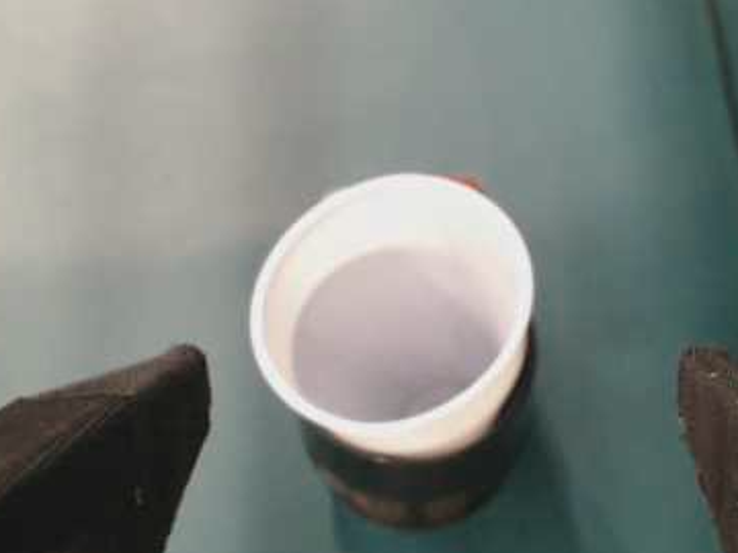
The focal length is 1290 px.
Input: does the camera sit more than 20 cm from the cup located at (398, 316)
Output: yes
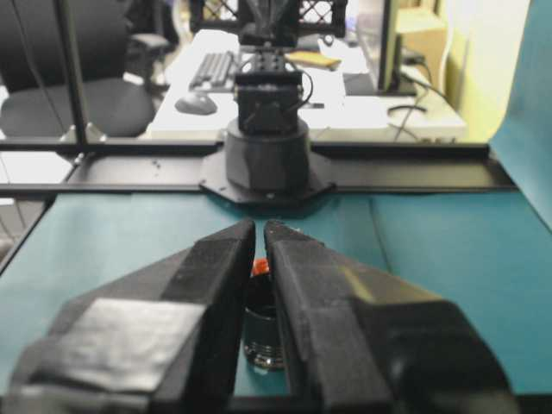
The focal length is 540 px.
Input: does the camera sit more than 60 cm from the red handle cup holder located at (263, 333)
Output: no
